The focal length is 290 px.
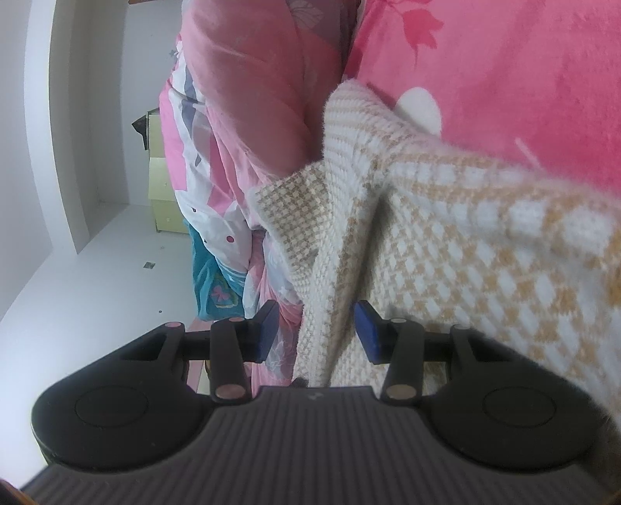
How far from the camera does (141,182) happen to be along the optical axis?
2475 mm

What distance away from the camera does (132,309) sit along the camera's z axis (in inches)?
64.50

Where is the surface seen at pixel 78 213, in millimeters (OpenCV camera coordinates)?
(-2257, -318, 2050)

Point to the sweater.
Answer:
[333, 280]

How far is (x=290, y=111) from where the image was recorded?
12.59 inches

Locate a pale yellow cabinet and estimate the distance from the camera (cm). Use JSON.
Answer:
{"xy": [159, 186], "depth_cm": 205.5}

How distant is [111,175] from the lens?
242.5 centimetres

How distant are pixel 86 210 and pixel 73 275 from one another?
872mm

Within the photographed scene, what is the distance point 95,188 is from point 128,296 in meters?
1.67

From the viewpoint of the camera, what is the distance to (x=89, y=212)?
233.6 cm

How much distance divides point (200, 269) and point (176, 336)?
2.769 ft

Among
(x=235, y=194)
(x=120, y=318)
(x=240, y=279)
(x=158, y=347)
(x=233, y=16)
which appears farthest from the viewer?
(x=120, y=318)

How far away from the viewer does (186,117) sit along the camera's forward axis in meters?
0.52

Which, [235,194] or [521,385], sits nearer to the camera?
[521,385]

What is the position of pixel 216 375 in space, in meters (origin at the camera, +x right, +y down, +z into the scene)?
(-0.024, 0.031, 0.063)

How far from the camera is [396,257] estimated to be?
5.79 inches

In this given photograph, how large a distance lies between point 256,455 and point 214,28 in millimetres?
387

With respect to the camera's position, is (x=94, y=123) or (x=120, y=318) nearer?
(x=120, y=318)

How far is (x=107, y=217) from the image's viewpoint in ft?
7.89
